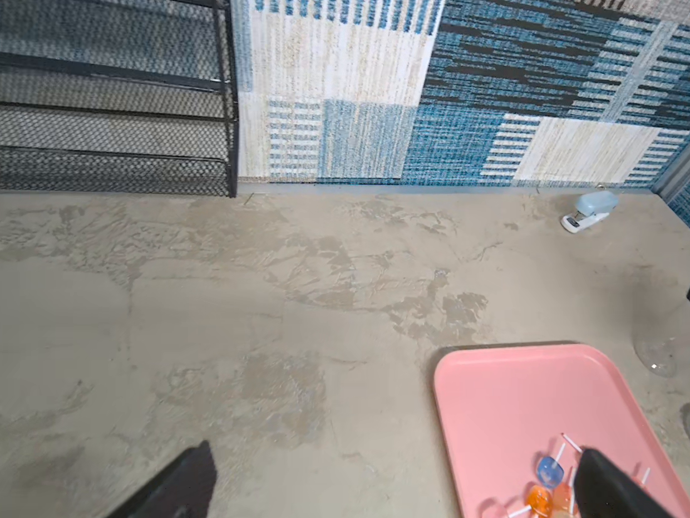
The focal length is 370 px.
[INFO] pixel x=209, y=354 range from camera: 36.2 centimetres
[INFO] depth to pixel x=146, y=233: 44.7 centimetres
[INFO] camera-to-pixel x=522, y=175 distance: 61.3 centimetres
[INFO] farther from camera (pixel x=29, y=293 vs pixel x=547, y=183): Pixel x=547, y=183
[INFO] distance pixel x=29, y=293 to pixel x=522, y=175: 65.8 centimetres
